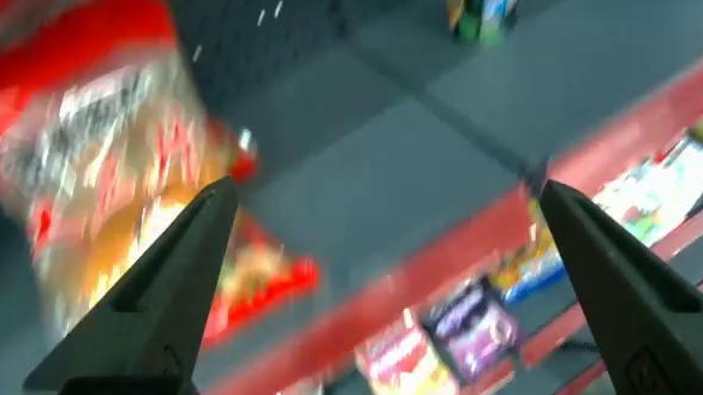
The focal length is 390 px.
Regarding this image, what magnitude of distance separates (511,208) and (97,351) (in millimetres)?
249

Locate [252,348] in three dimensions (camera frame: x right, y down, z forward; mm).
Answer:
(-62, 96, 249)

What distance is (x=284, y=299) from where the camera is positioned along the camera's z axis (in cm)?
26.0

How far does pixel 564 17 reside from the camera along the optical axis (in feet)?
1.204

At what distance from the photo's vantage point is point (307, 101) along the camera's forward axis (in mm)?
402

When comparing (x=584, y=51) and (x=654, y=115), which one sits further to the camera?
(x=584, y=51)

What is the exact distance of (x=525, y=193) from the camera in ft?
0.874

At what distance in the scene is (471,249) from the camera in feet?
0.865

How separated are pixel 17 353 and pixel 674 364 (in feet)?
1.332

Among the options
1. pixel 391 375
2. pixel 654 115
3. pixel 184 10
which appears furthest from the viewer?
pixel 391 375

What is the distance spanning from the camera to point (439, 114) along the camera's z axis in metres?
0.334

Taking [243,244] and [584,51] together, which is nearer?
[243,244]

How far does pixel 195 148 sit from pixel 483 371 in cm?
51.1

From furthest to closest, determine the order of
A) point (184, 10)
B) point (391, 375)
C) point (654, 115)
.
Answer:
point (391, 375) → point (184, 10) → point (654, 115)

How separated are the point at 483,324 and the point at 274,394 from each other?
0.430 m

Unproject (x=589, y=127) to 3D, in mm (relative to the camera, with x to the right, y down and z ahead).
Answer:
(169, -49, 277)

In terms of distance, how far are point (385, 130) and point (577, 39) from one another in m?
0.186

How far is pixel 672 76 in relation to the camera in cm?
28.3

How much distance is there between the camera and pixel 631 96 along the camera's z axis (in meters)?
0.282

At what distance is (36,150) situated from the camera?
27.2cm

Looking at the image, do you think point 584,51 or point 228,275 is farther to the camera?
point 584,51

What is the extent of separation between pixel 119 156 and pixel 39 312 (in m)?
0.174

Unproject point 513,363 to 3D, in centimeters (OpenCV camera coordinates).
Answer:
(24.4, 25.0, 57.9)
